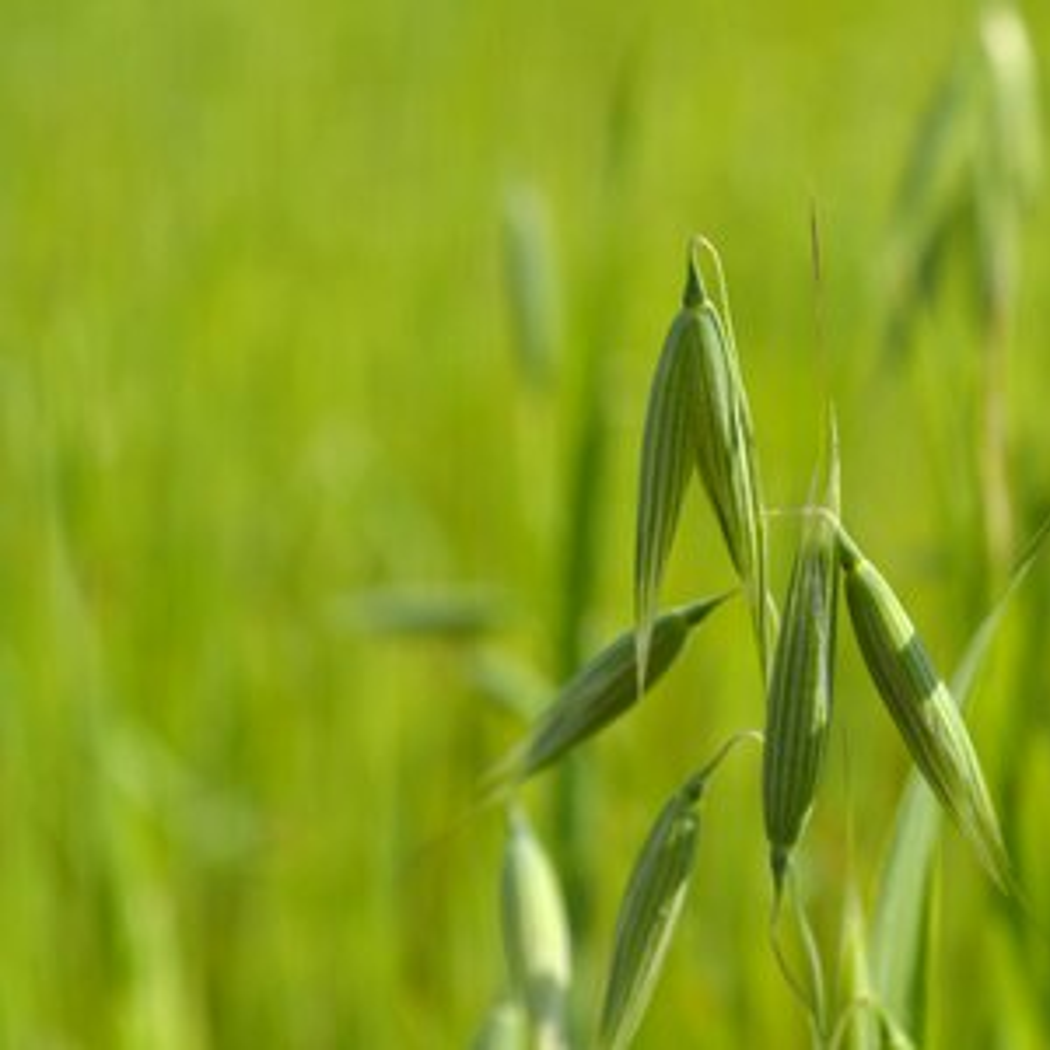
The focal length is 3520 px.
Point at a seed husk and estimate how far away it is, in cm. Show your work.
Location: (803, 680)
Endpoints: (778, 890), (834, 425)
Apparent size = √((834 - 778)² + (890 - 425)²) = 468 px
True size ≈ 2.6 cm
Distance from the camera = focal length × true size / apparent size = 3520 × 2.6 / 468 = 19.6 cm
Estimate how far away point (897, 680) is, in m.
0.204
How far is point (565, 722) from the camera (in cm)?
22.6
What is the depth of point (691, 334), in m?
0.204
